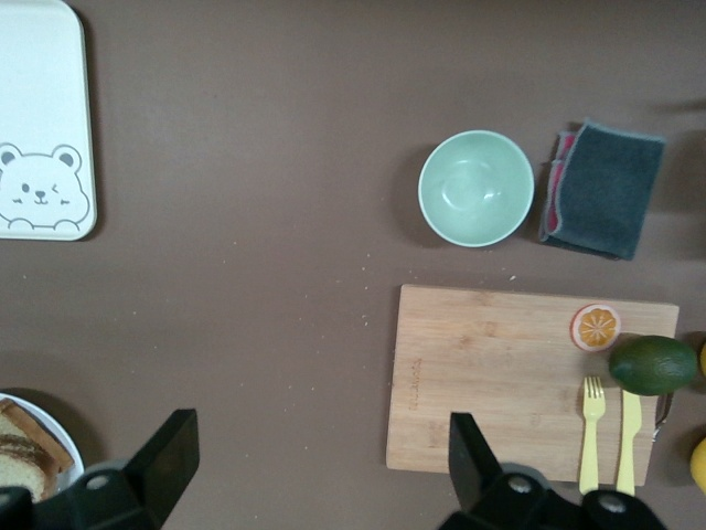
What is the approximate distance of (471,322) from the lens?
0.505 metres

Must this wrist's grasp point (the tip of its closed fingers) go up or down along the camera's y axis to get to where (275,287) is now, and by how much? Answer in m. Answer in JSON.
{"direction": "up", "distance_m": 0.034}

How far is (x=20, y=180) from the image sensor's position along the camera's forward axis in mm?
505

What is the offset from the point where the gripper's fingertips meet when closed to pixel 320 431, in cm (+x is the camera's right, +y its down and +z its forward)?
(-3.5, 15.2, 38.6)

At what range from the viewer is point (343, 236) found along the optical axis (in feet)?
1.668

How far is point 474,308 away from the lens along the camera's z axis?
0.503 m

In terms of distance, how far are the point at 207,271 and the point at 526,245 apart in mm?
384

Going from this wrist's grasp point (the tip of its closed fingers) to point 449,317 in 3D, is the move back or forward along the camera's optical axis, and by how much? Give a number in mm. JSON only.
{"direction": "forward", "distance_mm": 341}

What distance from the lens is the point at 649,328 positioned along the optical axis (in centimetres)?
50.0

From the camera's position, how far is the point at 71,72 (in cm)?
48.5

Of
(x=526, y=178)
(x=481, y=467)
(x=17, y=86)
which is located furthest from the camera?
(x=17, y=86)

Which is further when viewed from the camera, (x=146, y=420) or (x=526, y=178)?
(x=146, y=420)

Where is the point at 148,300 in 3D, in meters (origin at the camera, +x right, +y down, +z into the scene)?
(-0.258, 0.042, 0.529)

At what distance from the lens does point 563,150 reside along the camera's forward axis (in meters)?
0.474

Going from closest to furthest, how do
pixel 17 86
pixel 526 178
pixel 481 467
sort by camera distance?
pixel 481 467 → pixel 526 178 → pixel 17 86

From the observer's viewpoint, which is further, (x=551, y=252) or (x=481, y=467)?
(x=551, y=252)

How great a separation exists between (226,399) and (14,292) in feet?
0.976

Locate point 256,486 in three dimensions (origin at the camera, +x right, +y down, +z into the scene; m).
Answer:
(-0.133, 0.293, 0.566)

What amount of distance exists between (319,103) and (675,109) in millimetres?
401

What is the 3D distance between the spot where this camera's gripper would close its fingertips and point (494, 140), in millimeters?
370

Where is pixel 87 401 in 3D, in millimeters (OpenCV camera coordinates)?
(-351, 176, 553)

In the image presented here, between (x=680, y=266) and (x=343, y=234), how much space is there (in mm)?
402

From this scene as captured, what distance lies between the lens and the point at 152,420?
55.5cm

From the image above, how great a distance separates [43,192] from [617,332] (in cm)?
70.2

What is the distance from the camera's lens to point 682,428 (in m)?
0.535

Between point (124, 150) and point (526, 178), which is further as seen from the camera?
point (124, 150)

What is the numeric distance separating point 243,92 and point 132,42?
13.7cm
